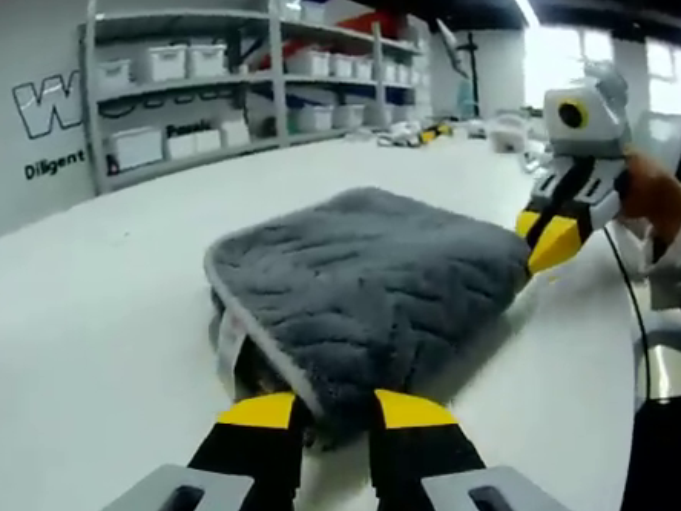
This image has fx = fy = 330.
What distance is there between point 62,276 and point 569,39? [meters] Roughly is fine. 6.53 m.
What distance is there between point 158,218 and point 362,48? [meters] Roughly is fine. 4.21 m.
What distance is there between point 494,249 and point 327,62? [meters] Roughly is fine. 3.42 m.
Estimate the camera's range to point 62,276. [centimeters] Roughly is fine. 31 cm.
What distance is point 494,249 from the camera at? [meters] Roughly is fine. 0.19 m.
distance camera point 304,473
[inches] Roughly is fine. 5 in.
